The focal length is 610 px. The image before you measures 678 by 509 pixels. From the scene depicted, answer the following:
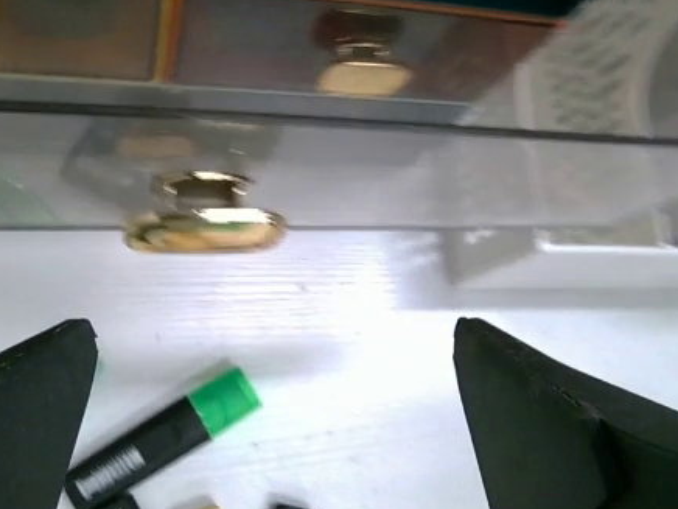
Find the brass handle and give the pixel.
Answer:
(202, 223)

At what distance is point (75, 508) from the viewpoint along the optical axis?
0.925 feet

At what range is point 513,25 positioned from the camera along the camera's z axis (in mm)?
263

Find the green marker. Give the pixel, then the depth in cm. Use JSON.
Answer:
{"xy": [165, 433], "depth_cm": 30.0}

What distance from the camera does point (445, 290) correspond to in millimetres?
393

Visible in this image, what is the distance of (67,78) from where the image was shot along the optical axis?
26.0 cm

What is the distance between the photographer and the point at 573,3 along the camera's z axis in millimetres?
260

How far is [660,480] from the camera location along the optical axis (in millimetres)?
69

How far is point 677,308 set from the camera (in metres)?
0.452

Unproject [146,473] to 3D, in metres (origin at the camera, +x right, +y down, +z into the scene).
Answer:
(-0.096, 0.110, 0.295)

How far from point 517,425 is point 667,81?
1.144 ft

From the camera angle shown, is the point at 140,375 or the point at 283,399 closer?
the point at 140,375

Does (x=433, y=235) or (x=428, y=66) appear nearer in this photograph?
(x=428, y=66)

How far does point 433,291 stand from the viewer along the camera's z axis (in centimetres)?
39.0

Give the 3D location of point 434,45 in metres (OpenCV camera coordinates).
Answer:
(0.042, -0.092, 0.273)

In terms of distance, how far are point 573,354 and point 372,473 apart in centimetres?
16.3

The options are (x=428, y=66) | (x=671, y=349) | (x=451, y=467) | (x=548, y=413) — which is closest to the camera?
(x=548, y=413)

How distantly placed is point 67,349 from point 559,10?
0.237 meters

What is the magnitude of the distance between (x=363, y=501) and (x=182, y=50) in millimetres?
253
